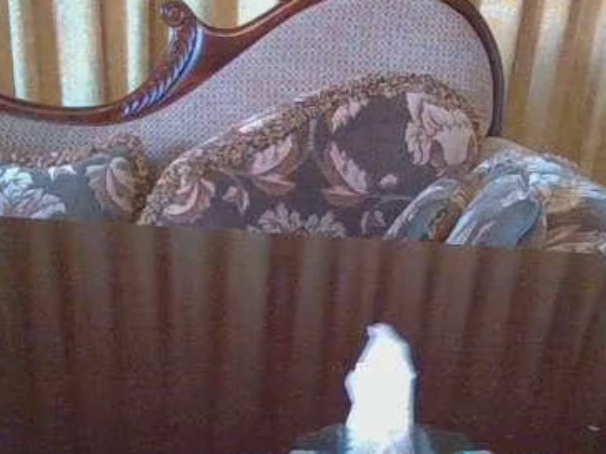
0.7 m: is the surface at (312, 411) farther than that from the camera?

no

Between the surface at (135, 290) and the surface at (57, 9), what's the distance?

approximately 1.91 m

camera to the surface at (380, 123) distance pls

approximately 1.39 m

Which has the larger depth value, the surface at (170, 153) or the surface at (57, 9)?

the surface at (57, 9)

